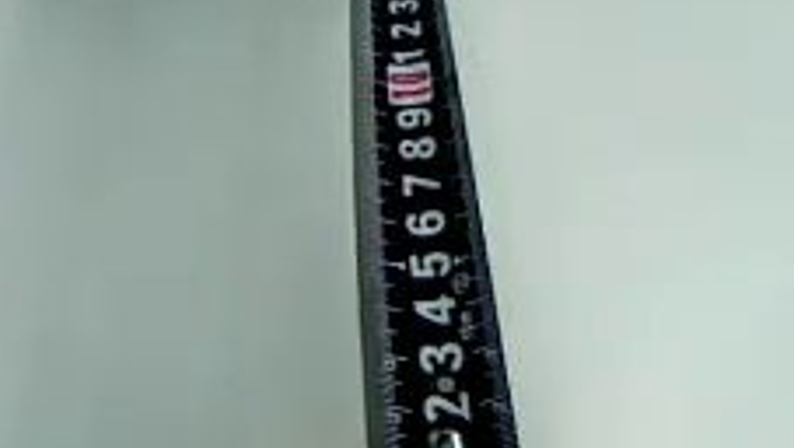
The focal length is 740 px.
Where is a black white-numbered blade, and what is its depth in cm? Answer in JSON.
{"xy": [449, 446], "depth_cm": 11.5}
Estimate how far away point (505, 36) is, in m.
0.203
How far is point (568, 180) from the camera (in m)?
0.172
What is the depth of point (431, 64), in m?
0.177
